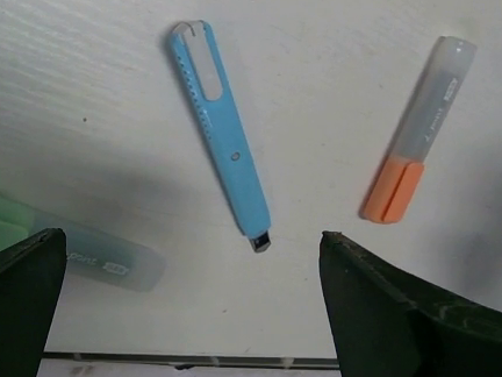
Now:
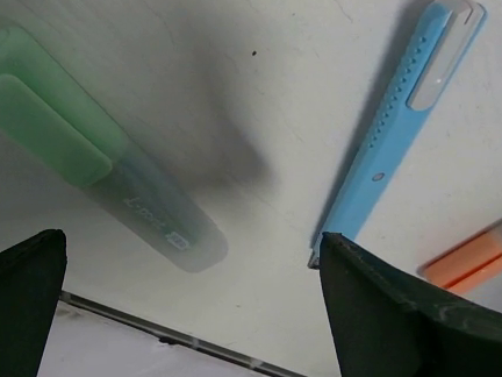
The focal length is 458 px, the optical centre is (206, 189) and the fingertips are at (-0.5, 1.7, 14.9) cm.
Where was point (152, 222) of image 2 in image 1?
[85, 261]
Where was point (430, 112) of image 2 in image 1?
[231, 96]
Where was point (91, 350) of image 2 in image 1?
out of view
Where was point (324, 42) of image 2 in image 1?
[126, 90]
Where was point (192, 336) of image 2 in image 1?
[209, 356]
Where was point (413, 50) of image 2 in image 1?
[179, 66]
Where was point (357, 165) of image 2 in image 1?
[215, 155]
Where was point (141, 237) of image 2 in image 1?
[84, 277]
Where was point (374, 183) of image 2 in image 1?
[237, 162]
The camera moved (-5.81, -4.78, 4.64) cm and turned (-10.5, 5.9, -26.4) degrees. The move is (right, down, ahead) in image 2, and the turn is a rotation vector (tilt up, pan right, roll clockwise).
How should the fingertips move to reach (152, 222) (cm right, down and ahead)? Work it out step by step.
In image 1: (85, 261)
Lens distortion: small
Corrected for the turn = (85, 261) rotated by (10.5, -5.9, 26.4) degrees = (34, 106)
Shift in x = 34 - 152 = -118 px
Pixels from centre = 34 - 206 = -172 px
Depth = (focal length * move right - pixels from centre * move ahead) / shift = (458 * (-5.81) - (-172) * 4.64) / (-118) = (-2660.98 - (-798.08)) / (-118) = -1862.9 / (-118) = 15.8 cm
Right of the camera = (x - centre x) * depth / focal length = (152 - 206) * 15.8 / 458 = -1.9 cm
Down from the camera = (y - centre y) * depth / focal length = (222 - 189) * 15.8 / 458 = 1.1 cm
From the fingertips = (right, down, depth) - fingertips = (-1.9, 1.1, 15.8) - (-0.5, 1.7, 14.9) = (-1.4, -0.6, 0.9) cm
Would closing now pinch that exact spot? maybe
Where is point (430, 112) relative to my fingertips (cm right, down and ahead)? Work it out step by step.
In image 1: (231, 96)
Lens distortion: small
Corrected for the turn = (231, 96) rotated by (10.5, -5.9, 26.4) degrees = (246, 19)
Shift in x = 246 - 430 = -184 px
Pixels from centre = 246 - 206 = 40 px
Depth = (focal length * move right - pixels from centre * move ahead) / shift = (458 * (-5.81) - 40 * 4.64) / (-184) = (-2660.98 - 185.6) / (-184) = -2846.58 / (-184) = 15.5 cm
Right of the camera = (x - centre x) * depth / focal length = (430 - 206) * 15.5 / 458 = 7.6 cm
Down from the camera = (y - centre y) * depth / focal length = (112 - 189) * 15.5 / 458 = -2.6 cm
From the fingertips = (right, down, depth) - fingertips = (7.6, -2.6, 15.5) - (-0.5, 1.7, 14.9) = (8.1, -4.3, 0.6) cm
Would closing now pinch that exact spot? no
